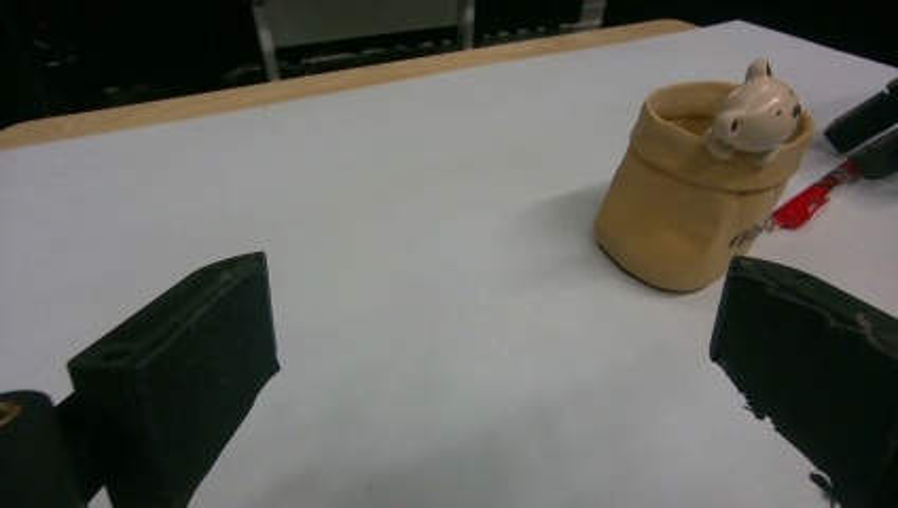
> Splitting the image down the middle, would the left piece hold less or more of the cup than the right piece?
less
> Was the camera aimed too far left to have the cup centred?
yes
